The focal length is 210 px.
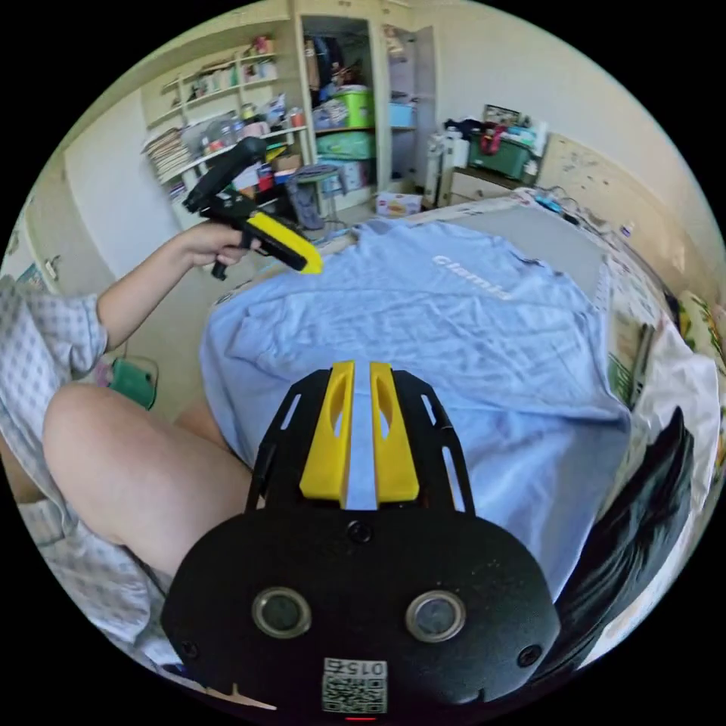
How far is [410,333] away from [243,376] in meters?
0.319

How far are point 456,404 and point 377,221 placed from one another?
2.258ft

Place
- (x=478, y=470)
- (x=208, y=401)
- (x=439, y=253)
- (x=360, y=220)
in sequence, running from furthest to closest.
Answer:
1. (x=360, y=220)
2. (x=439, y=253)
3. (x=208, y=401)
4. (x=478, y=470)

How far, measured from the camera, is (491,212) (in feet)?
2.669

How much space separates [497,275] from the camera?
48.2cm

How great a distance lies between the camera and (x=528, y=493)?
0.720ft

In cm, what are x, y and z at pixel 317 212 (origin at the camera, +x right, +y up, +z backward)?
(-54.4, 176.0, -199.7)

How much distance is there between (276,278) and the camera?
1.654 feet

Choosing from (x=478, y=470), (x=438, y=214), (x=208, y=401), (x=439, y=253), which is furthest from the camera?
(x=438, y=214)

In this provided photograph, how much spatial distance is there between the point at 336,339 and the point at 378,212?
2.626m

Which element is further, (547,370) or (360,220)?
(360,220)

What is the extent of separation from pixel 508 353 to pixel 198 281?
2854 millimetres

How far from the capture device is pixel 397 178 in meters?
2.414

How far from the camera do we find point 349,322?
40.5 cm

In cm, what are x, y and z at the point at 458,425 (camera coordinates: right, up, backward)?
(13.8, -8.2, -29.2)

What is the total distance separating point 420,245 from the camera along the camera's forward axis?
56.8 centimetres

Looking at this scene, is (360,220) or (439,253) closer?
(439,253)

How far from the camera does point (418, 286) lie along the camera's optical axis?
18.14 inches

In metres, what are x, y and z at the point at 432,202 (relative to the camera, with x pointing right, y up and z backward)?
(0.822, 2.035, -2.063)

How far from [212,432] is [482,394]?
0.450 meters

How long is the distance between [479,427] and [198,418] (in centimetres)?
47.0

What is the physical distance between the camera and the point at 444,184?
1.789 metres
